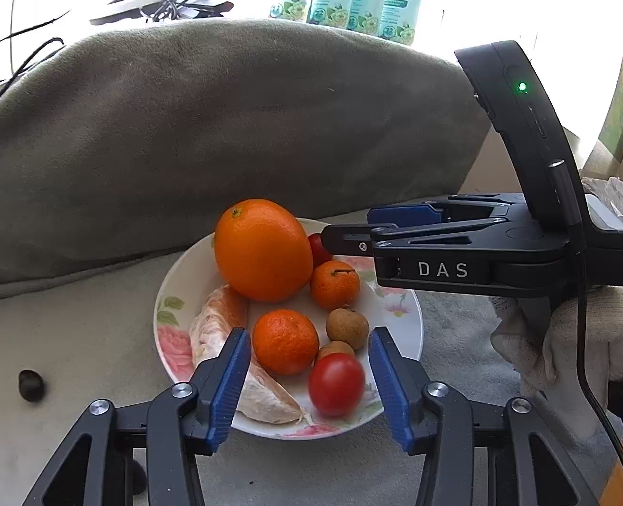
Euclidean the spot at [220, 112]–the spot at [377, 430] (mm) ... 237
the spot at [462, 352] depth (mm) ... 201
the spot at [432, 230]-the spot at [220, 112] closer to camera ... spot at [432, 230]
